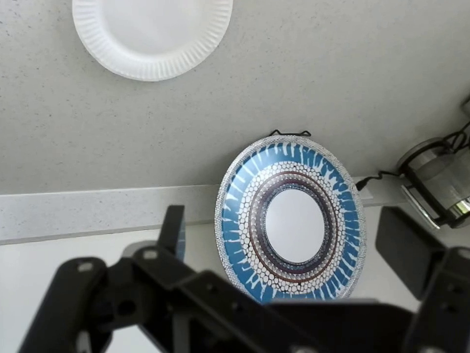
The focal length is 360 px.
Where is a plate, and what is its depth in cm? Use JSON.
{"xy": [152, 34], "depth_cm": 53.9}
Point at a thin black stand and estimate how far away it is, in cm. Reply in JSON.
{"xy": [290, 132], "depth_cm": 84.1}
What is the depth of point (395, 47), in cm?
72.9
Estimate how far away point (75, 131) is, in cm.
64.0
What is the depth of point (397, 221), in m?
0.143
